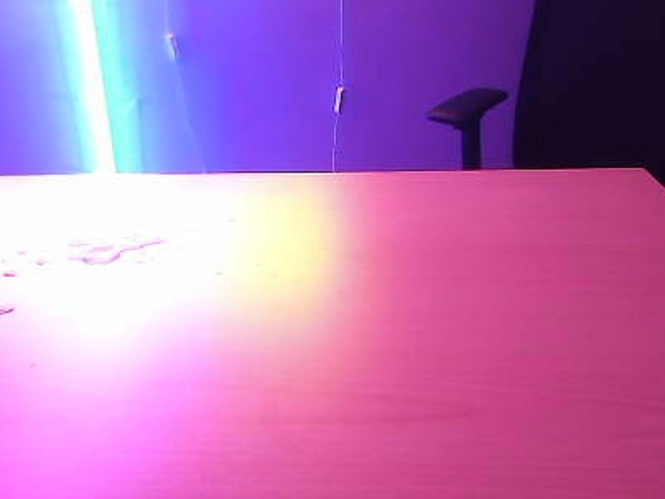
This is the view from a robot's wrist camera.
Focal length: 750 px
Q: how far away is the surface at x=410, y=41 from the camera in this shot
Report lengths in cm.
A: 184.8
Q: What's the camera's distance to the surface at x=91, y=447? Report lengths in cm.
A: 36.5
Q: What distance is the surface at x=295, y=214 from the camera at? Report lengths in cm.
A: 65.0
